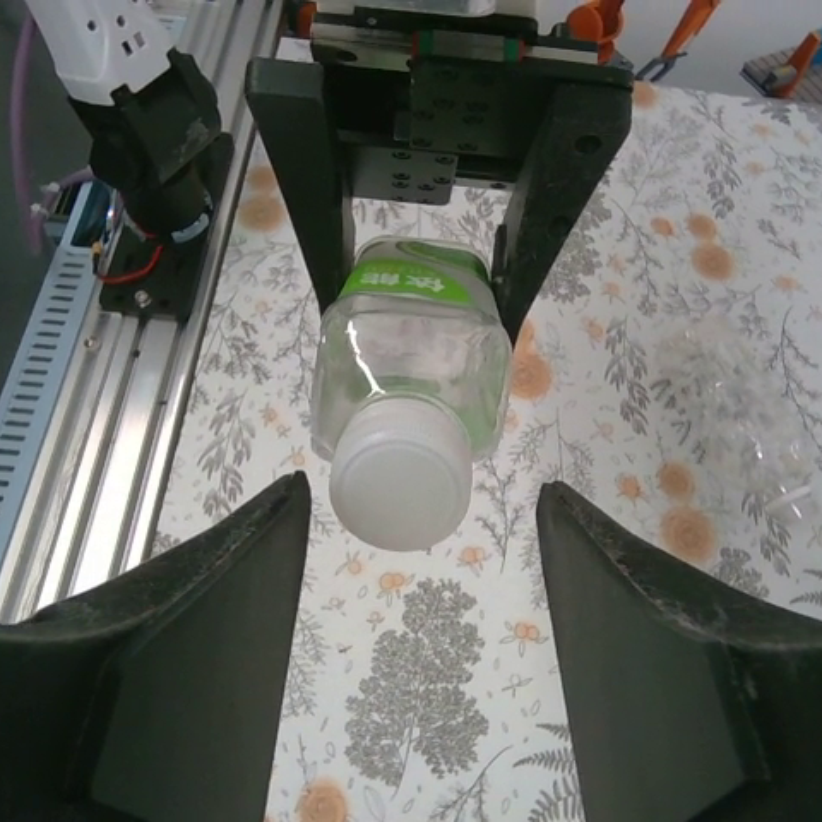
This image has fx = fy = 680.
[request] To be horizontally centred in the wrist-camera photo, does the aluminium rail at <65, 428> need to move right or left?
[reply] right
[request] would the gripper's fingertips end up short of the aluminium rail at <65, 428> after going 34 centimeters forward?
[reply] nope
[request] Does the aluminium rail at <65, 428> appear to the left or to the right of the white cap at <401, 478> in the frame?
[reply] left
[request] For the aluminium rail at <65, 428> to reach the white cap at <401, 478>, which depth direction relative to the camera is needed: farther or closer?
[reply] closer
